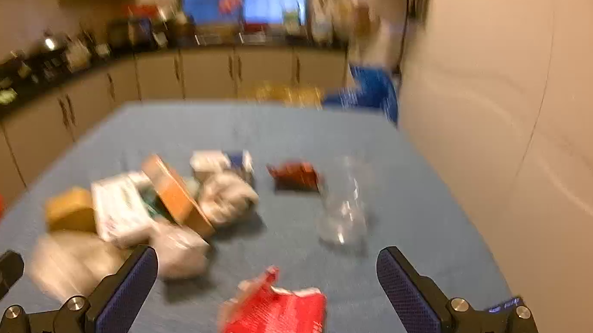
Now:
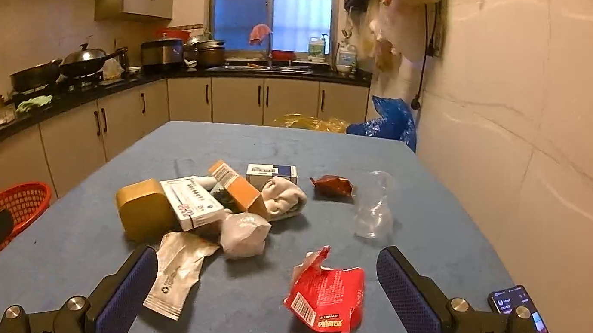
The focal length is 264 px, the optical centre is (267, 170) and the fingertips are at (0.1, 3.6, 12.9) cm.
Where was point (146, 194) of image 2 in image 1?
[70, 209]
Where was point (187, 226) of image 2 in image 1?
[114, 247]
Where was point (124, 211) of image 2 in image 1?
[53, 229]
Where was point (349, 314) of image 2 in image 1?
out of view
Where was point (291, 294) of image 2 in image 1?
out of view
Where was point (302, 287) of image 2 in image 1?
[239, 324]
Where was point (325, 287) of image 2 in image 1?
[275, 317]
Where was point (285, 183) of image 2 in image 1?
[231, 182]
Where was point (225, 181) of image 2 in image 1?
[159, 186]
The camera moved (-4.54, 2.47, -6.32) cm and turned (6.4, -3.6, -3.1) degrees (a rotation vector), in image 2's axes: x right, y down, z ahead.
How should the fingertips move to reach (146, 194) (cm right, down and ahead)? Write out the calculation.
Match in image 1: (70, 209)
Lens distortion: too large to triangulate
Depth by eye ≈ 27.6 cm
Right of the camera ≈ -13.7 cm
Down from the camera ≈ 2.8 cm
Offset = (right, down, depth) − fingertips = (-13.7, 2.8, 27.6) − (0.1, 3.6, 12.9) = (-13.8, -0.8, 14.7) cm
Between the fingers? no
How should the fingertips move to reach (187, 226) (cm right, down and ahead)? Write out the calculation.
Match in image 1: (114, 247)
Lens distortion: too large to triangulate
Depth by eye ≈ 26.0 cm
Right of the camera ≈ -8.3 cm
Down from the camera ≈ 5.8 cm
Offset = (right, down, depth) − fingertips = (-8.3, 5.8, 26.0) − (0.1, 3.6, 12.9) = (-8.4, 2.2, 13.1) cm
Between the fingers? no
